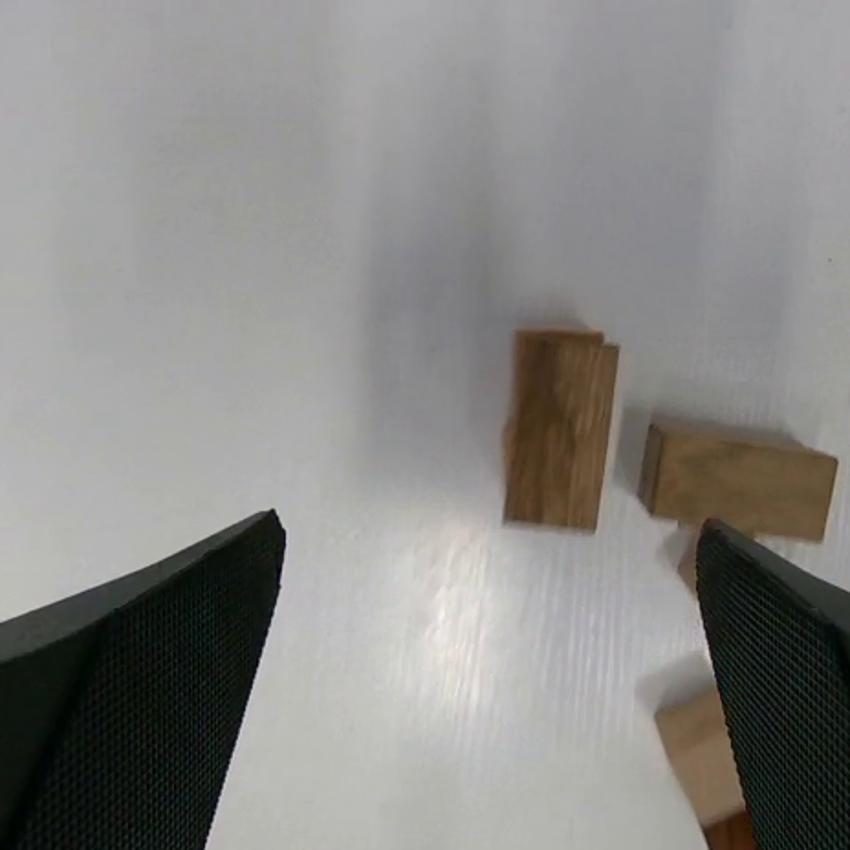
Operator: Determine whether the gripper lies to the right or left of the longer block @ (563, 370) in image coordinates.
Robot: Left.
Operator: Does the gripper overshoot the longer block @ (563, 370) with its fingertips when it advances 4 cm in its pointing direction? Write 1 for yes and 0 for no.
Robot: 0
